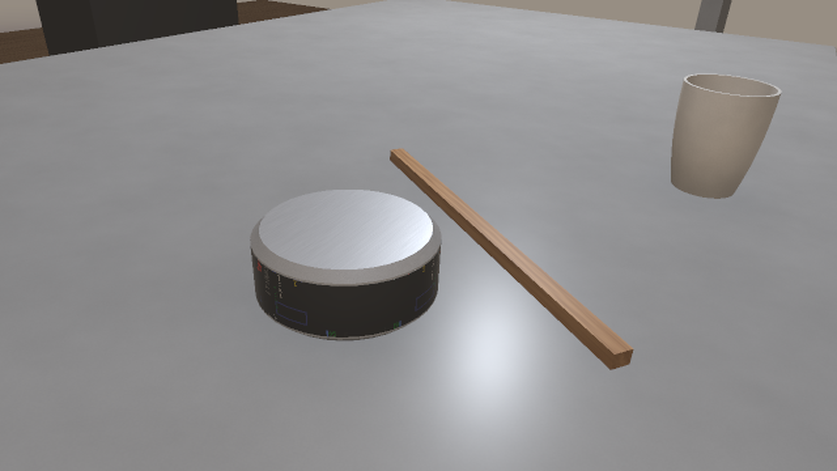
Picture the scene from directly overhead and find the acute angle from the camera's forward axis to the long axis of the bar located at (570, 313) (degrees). 25 deg
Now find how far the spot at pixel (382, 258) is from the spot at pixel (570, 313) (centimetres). 8.7 cm
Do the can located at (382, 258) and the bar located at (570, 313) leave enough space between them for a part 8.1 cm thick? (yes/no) no
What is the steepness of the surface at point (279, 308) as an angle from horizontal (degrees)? 90 deg
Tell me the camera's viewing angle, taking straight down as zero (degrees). 62 deg
